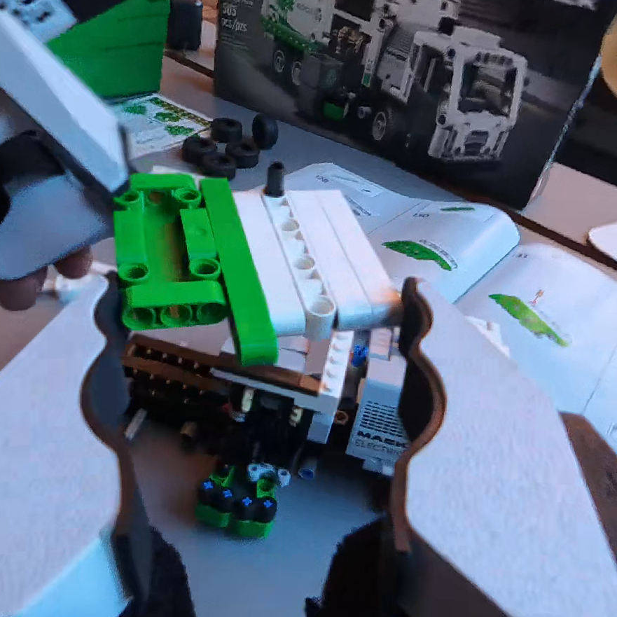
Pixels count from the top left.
Find the depth of the point at (444, 249).
A: 10.3 cm
B: 16.1 cm
C: 25.1 cm
D: 39.0 cm
Answer: D
Range to the point at (316, 445)?
A: 25.3 cm
B: 119.4 cm
C: 55.0 cm
D: 259.3 cm
Answer: A
Taking the point at (285, 427) as the closer one, how much farther is the point at (118, 40)?
A: 15.6 cm
B: 33.1 cm
Answer: B
what depth is the point at (269, 188) at
A: 15.7 cm
B: 9.1 cm
Answer: A
If I'm looking through this camera, how far away is the point at (1, 564)?
A: 3.1 cm
B: 26.6 cm
C: 6.3 cm
D: 13.0 cm
Answer: C
